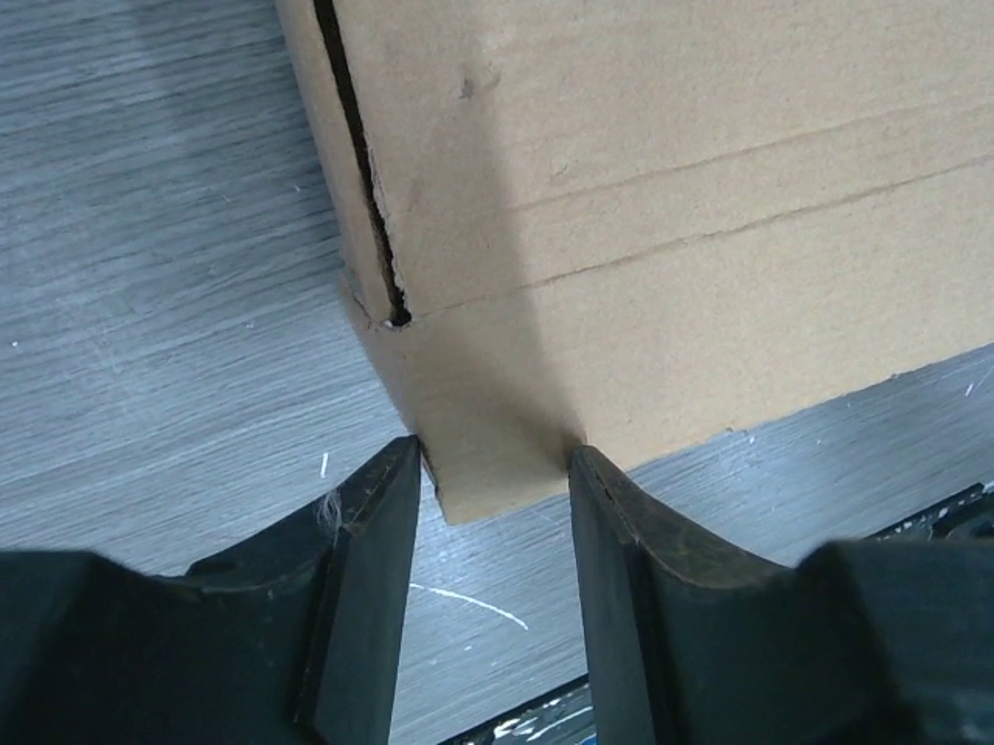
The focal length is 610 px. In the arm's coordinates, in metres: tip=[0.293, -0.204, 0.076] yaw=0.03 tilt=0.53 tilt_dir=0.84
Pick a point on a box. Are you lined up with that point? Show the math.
Box: pixel (653, 187)
Where the gripper would land: (488, 444)
Offset right in the picture ≈ 0.034 m
Offset up in the picture ≈ 0.061 m
Picture right, in the arm's axes = (cos(yaw), sin(yaw)) = (cos(0.03), sin(0.03)) = (1.000, 0.030)
Picture up, in the arm's axes = (-sin(yaw), cos(yaw)) = (-0.030, 1.000)
Move = offset right · picture right + offset up · picture up = 0.034 · (1.000, 0.030) + 0.061 · (-0.030, 1.000) = (0.032, 0.062) m
Goal = tip + move = (0.293, -0.204) + (0.032, 0.062) = (0.325, -0.142) m
Distance to move = √(0.032² + 0.062²) = 0.070 m
Lined up (within 0.02 m)? 0.070 ≥ 0.02, so no
